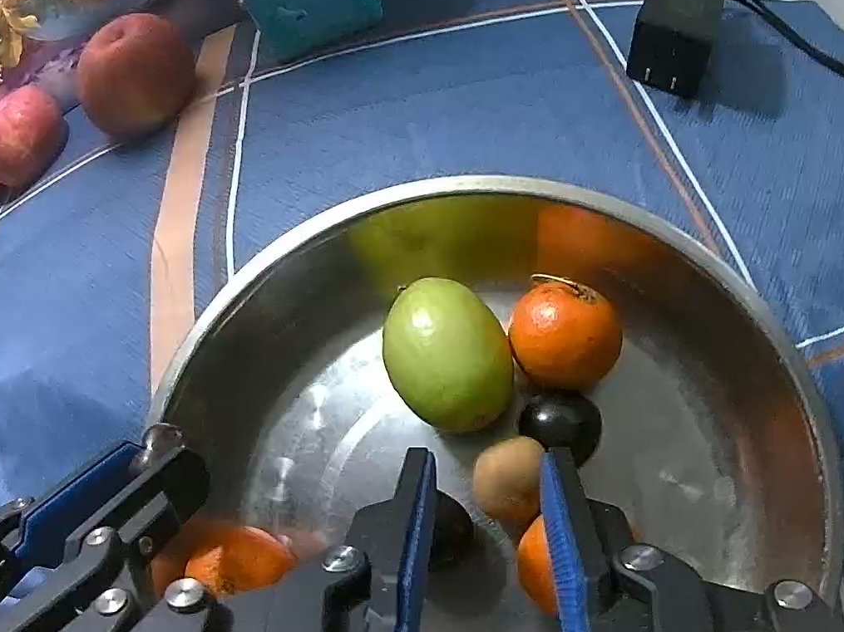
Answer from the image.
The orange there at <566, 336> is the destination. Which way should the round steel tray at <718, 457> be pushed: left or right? left
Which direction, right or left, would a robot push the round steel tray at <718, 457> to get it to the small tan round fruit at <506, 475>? left
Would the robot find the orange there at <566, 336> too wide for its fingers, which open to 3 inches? no
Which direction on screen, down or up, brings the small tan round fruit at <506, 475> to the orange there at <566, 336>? up
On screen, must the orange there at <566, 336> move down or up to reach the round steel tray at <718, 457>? down
